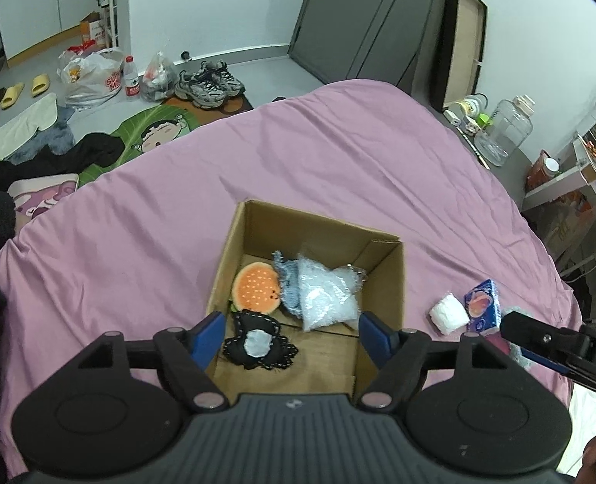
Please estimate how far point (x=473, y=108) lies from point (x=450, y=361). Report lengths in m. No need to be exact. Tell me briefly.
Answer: Point (x=473, y=108) and point (x=450, y=361) are 0.92 metres apart.
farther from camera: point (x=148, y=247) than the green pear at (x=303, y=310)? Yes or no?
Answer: I don't see any green pear in this image.
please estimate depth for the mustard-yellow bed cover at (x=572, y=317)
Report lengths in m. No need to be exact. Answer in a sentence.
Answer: I can't tell, because I don't see any mustard-yellow bed cover.
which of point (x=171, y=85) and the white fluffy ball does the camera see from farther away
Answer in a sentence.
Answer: Ranking point (x=171, y=85) and the white fluffy ball by depth, the farther comes out as point (x=171, y=85).
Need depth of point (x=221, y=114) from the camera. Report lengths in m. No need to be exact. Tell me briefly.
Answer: Point (x=221, y=114) lies at roughly 1.06 metres from the camera.
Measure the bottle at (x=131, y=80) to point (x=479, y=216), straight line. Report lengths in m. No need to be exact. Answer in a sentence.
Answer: The Euclidean distance from the bottle at (x=131, y=80) to point (x=479, y=216) measures 1.30 metres.
